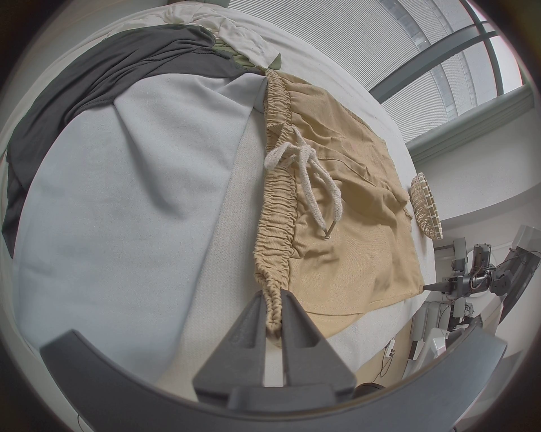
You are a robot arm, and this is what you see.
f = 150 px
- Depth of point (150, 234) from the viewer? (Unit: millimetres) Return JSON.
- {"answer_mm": 80}
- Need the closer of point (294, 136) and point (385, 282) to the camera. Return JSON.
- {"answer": "point (294, 136)"}
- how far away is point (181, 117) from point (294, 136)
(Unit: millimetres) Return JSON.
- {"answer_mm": 108}
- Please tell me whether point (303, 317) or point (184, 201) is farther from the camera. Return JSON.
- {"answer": "point (184, 201)"}
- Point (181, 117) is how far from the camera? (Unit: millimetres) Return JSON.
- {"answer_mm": 98}
